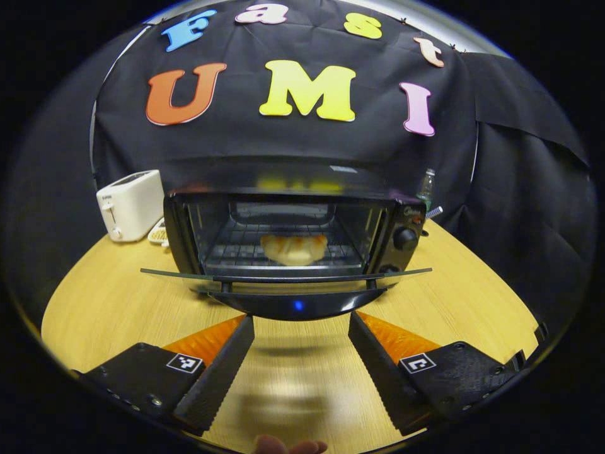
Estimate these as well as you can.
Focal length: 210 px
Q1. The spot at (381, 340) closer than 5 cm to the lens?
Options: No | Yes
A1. No

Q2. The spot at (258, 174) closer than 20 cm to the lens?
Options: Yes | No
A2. No

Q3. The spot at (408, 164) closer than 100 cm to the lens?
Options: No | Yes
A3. Yes

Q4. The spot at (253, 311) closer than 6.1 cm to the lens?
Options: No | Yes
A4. No

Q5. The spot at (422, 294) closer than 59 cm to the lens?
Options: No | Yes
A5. Yes

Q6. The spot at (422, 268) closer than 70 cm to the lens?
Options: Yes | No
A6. Yes

